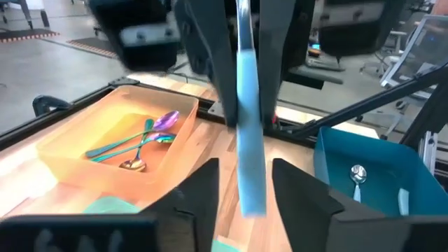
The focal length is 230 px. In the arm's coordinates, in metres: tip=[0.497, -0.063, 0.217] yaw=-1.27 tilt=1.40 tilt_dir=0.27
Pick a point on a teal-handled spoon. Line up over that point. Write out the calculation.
Teal-handled spoon: at (248, 140)
Where the gripper would land: (247, 167)
Gap right in the image ≈ -0.002 m
Gap up in the image ≈ 0.001 m
Image right, in the arm's axes = (cos(yaw), sin(yaw)) = (cos(-1.27), sin(-1.27)) = (0.296, -0.955)
Image up, in the arm's axes = (-sin(yaw), cos(yaw)) = (0.955, 0.296)
Move = gap right · image right + gap up · image up = -0.002 · (0.296, -0.955) + 0.001 · (0.955, 0.296) = (0.000, 0.002) m
Target = tip + move = (0.497, -0.063) + (0.000, 0.002) = (0.497, -0.061) m
Distance to move = √(0.000² + 0.002²) = 0.002 m
Lined up before moving (within 0.02 m)? 0.002 < 0.02, so yes
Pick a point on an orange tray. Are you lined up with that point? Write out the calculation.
Orange tray: at (78, 142)
Where the gripper would land: (247, 167)
Gap right in the image ≈ -0.248 m
Gap up in the image ≈ 0.248 m
Image right, in the arm's axes = (cos(yaw), sin(yaw)) = (cos(-1.27), sin(-1.27)) = (0.296, -0.955)
Image up, in the arm's axes = (-sin(yaw), cos(yaw)) = (0.955, 0.296)
Move = gap right · image right + gap up · image up = -0.248 · (0.296, -0.955) + 0.248 · (0.955, 0.296) = (0.163, 0.310) m
Target = tip + move = (0.497, -0.063) + (0.163, 0.310) = (0.660, 0.247) m
Distance to move = √(0.163² + 0.310²) = 0.350 m
Lined up (within 0.02 m)? 0.350 ≥ 0.02, so no
